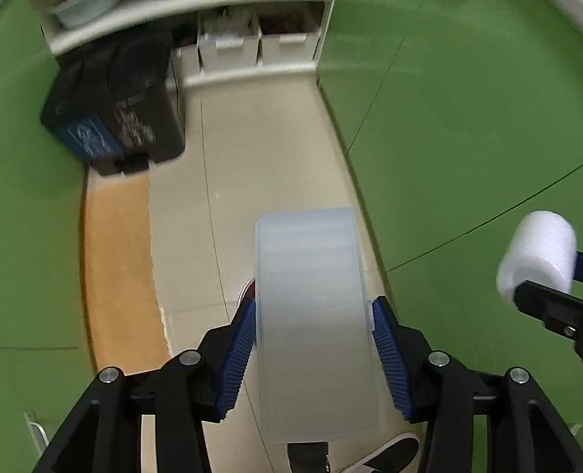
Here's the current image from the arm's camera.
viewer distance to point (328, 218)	5.4in
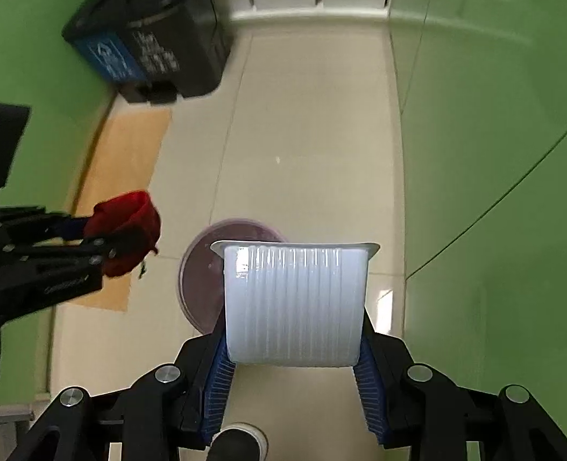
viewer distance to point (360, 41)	36.0in
